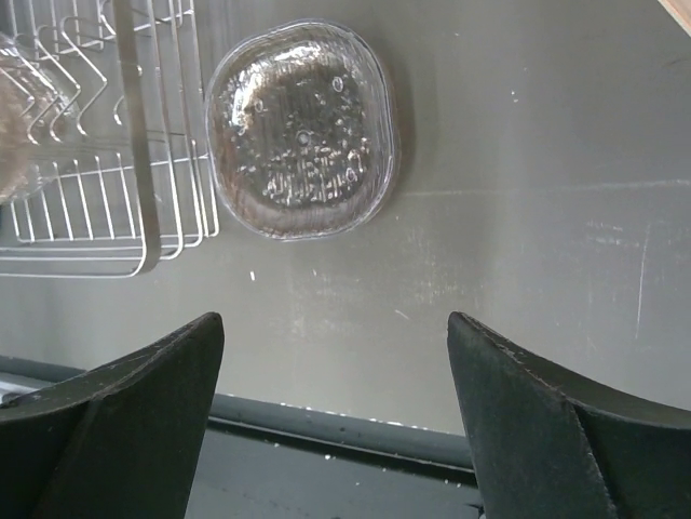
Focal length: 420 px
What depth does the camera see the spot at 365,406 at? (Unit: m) Its depth is about 0.348m.
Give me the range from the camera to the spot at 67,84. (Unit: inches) Approximately 16.4in.
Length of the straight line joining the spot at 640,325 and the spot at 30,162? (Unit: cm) I get 53.6cm.
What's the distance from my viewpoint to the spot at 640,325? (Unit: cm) Around 25.9cm.
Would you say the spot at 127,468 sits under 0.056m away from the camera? No
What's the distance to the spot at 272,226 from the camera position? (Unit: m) About 0.320m.
